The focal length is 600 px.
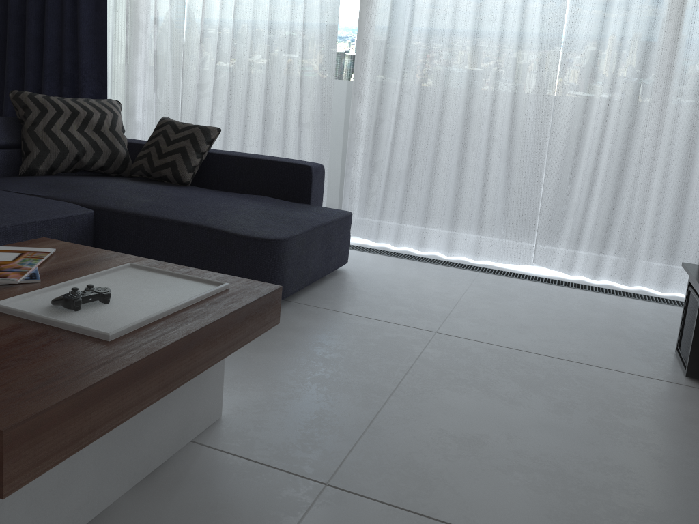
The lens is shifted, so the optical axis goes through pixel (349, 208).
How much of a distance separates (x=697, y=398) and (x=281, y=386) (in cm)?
131

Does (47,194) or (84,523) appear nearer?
(84,523)

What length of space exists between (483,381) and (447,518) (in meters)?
0.70

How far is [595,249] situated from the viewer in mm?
3227

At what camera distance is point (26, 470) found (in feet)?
2.75

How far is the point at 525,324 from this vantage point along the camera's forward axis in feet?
8.06

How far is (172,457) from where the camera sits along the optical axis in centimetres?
134

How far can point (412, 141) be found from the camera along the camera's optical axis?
11.4 feet

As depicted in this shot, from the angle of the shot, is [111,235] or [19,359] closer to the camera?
[19,359]

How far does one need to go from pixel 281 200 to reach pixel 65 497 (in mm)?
2038

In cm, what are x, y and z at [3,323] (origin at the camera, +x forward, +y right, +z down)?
(114, -66, 22)

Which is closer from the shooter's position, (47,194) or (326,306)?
(326,306)

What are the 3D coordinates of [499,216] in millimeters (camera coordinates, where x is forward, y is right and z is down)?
(3387, 842, 47)

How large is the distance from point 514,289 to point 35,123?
8.53 ft

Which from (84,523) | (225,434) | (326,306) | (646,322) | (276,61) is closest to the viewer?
(84,523)

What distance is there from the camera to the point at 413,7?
3.40m

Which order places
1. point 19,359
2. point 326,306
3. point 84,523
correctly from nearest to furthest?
point 19,359 < point 84,523 < point 326,306

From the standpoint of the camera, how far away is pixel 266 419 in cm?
154

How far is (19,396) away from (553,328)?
204 cm

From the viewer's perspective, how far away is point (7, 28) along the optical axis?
4422 mm

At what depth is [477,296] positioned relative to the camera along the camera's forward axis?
2.79 metres

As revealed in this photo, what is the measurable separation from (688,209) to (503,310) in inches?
47.9

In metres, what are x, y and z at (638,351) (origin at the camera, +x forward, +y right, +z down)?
(2.27, 1.09, 0.54)
